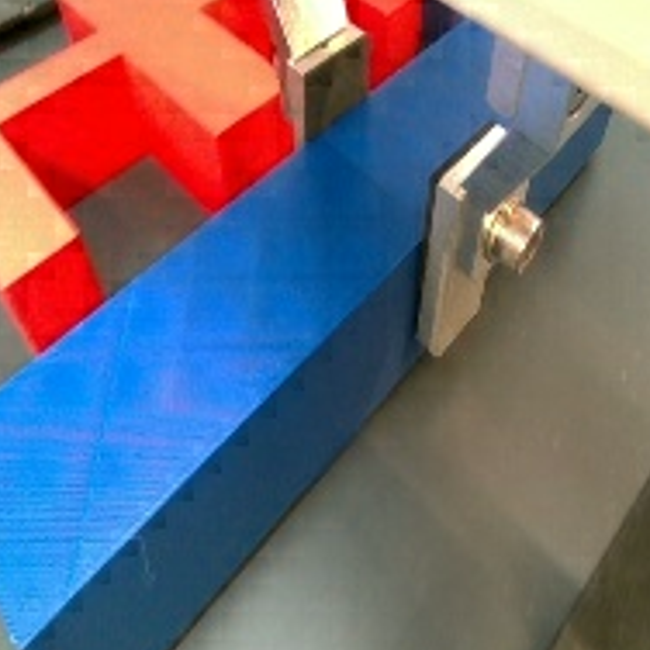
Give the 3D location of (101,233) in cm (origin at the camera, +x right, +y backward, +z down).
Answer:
(-7.4, -18.5, -2.3)

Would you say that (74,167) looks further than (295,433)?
Yes

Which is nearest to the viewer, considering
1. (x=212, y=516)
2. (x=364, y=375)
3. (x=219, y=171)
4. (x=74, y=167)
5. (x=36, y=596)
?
(x=36, y=596)

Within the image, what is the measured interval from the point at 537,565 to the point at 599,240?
91 millimetres

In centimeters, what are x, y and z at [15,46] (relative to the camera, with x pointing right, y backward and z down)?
(-13.6, -24.8, -9.1)

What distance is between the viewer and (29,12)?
0.250m

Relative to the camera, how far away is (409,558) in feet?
0.406

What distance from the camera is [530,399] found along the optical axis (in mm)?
144

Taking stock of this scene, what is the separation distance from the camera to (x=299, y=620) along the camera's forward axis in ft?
0.387

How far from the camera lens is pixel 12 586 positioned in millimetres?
95

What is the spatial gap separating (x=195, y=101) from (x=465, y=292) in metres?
0.091

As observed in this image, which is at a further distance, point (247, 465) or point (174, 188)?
point (174, 188)

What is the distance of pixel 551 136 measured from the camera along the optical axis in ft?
0.392

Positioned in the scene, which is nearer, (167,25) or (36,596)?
(36,596)

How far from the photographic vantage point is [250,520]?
130 mm

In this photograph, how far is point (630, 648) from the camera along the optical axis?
0.101 meters

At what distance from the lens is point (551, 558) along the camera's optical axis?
12.2 cm

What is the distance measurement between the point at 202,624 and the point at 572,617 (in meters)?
0.080

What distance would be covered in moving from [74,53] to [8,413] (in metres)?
0.109

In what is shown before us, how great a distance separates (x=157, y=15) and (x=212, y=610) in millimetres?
153

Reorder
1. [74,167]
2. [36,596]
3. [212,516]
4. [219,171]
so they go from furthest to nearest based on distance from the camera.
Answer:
1. [74,167]
2. [219,171]
3. [212,516]
4. [36,596]

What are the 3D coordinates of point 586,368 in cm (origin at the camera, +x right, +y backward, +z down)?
(7.3, -14.8, 0.9)
